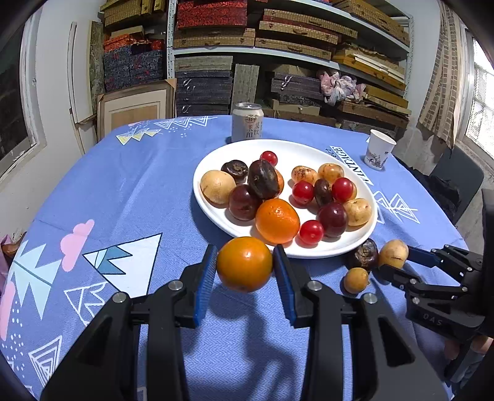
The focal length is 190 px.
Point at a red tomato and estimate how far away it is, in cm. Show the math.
Location: (311, 233)
Edge pixels: (306, 243), (317, 220)
Apparent span = √((317 - 306)² + (243 - 220)²) = 25 px
Actual span ≈ 2.6 cm
Depth = focal length · actual span / apparent span = 190 · 2.6 / 25 = 19.8 cm
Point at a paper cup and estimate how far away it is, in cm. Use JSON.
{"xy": [379, 146], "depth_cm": 34.5}
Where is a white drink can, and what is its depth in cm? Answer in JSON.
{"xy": [247, 116], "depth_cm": 33.9}
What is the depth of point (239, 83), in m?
1.116
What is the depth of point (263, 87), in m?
1.227
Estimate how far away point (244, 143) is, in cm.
32.7
